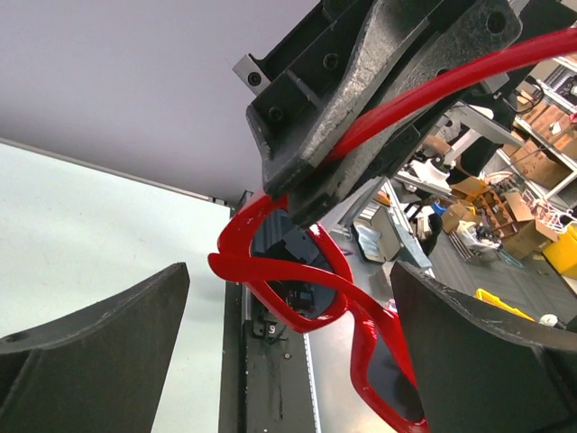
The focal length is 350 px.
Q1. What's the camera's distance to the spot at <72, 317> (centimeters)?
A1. 9.0

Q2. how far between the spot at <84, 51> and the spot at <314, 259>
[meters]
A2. 0.590

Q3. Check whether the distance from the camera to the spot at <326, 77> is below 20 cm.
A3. Yes

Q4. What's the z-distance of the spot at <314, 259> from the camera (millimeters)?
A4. 600

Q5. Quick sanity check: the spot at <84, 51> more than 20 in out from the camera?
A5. Yes

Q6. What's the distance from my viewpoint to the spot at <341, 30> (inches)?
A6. 5.0

